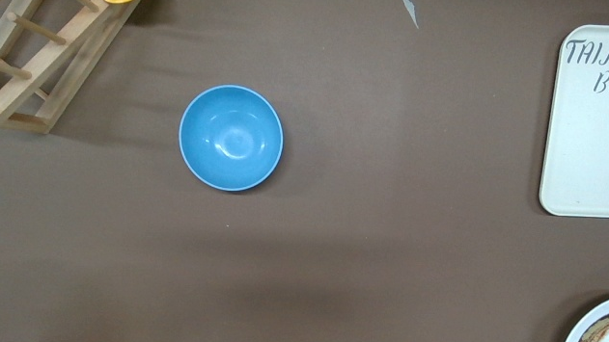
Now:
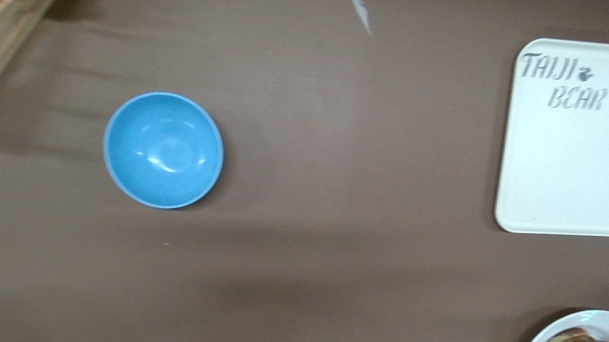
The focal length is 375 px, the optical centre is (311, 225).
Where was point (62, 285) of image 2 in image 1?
[135, 262]
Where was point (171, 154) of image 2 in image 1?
[234, 142]
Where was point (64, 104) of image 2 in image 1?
[141, 99]
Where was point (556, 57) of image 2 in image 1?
[601, 43]
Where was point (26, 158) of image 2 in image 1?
[108, 148]
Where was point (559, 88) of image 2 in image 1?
[604, 72]
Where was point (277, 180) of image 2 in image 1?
[330, 166]
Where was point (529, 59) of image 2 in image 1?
[574, 45]
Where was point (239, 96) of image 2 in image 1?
[296, 88]
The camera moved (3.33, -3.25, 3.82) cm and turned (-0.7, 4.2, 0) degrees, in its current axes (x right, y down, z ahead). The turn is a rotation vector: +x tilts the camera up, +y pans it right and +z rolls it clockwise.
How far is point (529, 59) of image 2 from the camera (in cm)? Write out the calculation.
In image 1: (574, 45)
Lens distortion: small
Corrected for the turn = (574, 45) rotated by (0.7, -4.2, 0) degrees = (536, 48)
Disparity in y = 48 - 59 = -11 px
Pixels from centre = 48 - 225 = -177 px
Depth = (focal length × move down - pixels from centre × move ahead) / disparity = (375 × (-3.25) - (-177) × 3.82) / (-11) = (-1218.75 - (-676.14)) / (-11) = -542.61 / (-11) = 49.3 cm
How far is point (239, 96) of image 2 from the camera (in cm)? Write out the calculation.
In image 1: (296, 88)
Lens distortion: small
Corrected for the turn = (296, 88) rotated by (0.7, -4.2, 0) degrees = (268, 82)
Disparity in x = 268 - 239 = 29 px
Pixels from centre = 268 - 311 = -43 px
Depth = (focal length × move right - pixels from centre × move ahead) / disparity = (375 × 3.33 - (-43) × 3.82) / 29 = (1248.75 - (-164.26)) / 29 = 1413.01 / 29 = 48.7 cm
